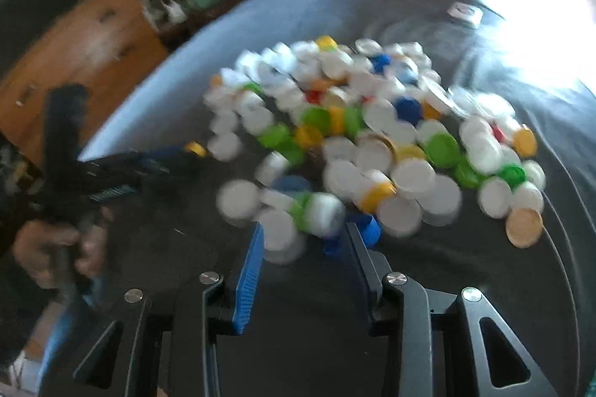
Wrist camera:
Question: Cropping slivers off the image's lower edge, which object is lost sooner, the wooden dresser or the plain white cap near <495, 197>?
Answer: the plain white cap

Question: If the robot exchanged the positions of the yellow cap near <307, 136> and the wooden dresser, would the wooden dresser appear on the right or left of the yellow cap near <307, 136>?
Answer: right

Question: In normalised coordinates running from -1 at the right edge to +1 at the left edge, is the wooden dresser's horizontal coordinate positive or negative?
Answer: positive

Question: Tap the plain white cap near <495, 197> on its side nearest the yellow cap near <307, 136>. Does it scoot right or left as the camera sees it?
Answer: right

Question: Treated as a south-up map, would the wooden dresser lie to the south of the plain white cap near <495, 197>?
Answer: yes

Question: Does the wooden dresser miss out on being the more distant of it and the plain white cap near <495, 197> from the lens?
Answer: no

